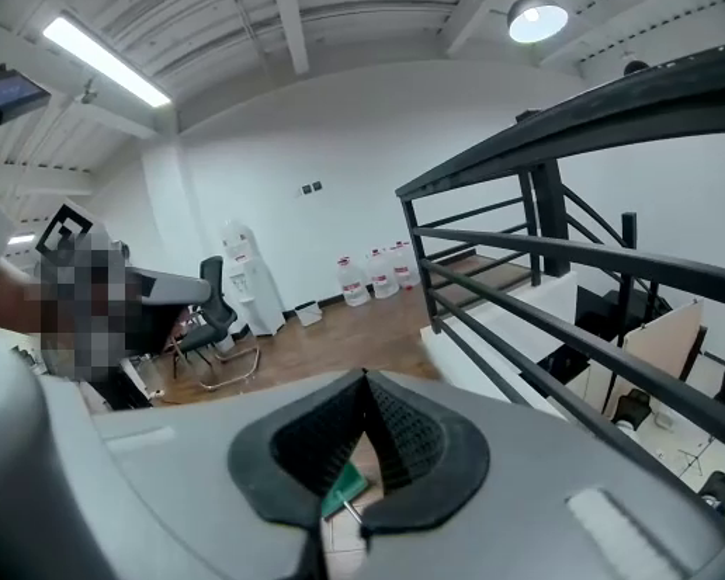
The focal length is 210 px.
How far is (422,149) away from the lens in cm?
188.6

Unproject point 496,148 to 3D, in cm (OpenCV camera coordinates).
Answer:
(24.2, -25.1, 29.4)

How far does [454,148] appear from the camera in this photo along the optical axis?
6.198 feet

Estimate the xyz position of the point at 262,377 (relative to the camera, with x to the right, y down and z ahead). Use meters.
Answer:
(-0.734, 0.648, 1.449)

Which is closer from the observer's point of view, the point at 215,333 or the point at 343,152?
the point at 215,333

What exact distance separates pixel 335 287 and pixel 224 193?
1.565 meters

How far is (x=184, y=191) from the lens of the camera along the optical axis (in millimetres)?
1660

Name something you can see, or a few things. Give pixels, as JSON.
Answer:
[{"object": "green dustpan", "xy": [343, 485]}]

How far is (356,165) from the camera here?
191.0 cm

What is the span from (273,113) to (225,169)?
76.1 centimetres

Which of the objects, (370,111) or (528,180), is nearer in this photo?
(528,180)

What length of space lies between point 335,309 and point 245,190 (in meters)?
1.561

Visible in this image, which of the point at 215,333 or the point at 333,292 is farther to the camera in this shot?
the point at 333,292

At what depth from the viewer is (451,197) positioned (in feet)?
6.694

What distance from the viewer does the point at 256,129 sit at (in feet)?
5.554

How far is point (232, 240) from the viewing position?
1828 mm

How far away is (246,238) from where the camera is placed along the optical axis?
6.348 feet

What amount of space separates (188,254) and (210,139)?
4.076 ft
